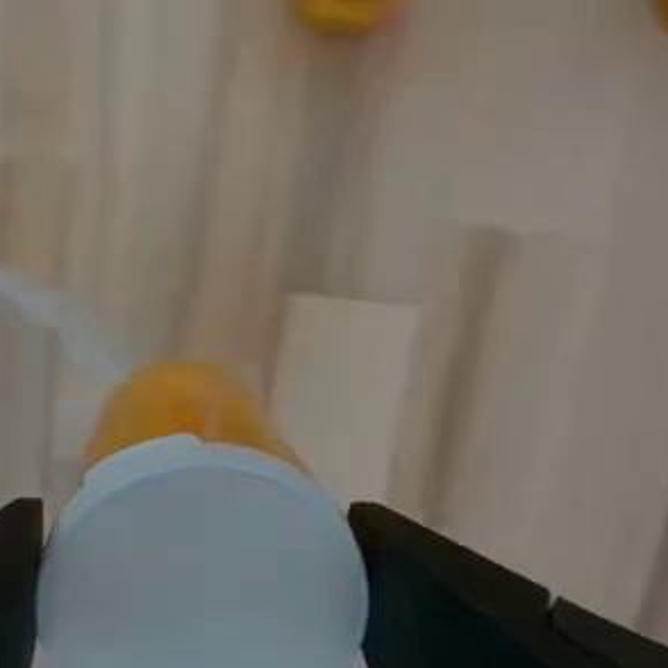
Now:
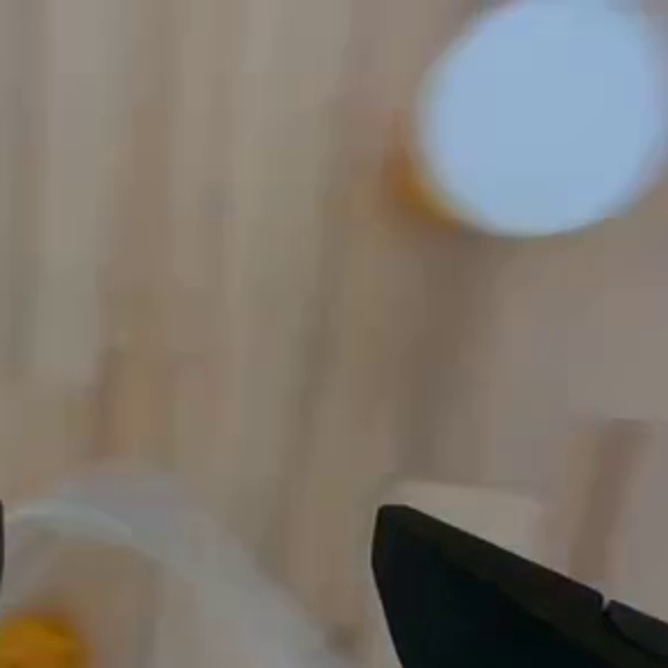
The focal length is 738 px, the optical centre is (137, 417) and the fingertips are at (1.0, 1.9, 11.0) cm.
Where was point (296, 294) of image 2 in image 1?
[190, 99]
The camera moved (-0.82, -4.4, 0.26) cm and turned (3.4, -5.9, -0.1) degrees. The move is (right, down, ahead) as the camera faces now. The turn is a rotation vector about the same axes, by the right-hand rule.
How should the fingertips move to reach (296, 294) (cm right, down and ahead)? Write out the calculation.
Match in image 1: (190, 99)
Lens distortion: small
With the camera's turn undone = (190, 99) rotated by (-3.4, 5.9, 0.1) degrees = (266, 146)
Shift in y = 146 - 294 = -148 px
Pixels from centre = 146 - 417 = -271 px
Depth = (focal length * move down - pixels from centre * move ahead) / shift = (738 * (-4.4) - (-271) * 0.26) / (-148) = (-3247.2 - (-70.46)) / (-148) = -3176.74 / (-148) = 21.5 cm
Right of the camera = (x - centre x) * depth / focal length = (296 - 137) * 21.5 / 738 = 4.6 cm
Down from the camera = (y - centre y) * depth / focal length = (294 - 417) * 21.5 / 738 = -3.6 cm
Offset = (right, down, depth) - fingertips = (4.6, -3.6, 21.5) - (1.0, 1.9, 11.0) = (3.6, -5.5, 10.5) cm
Between the fingers? no
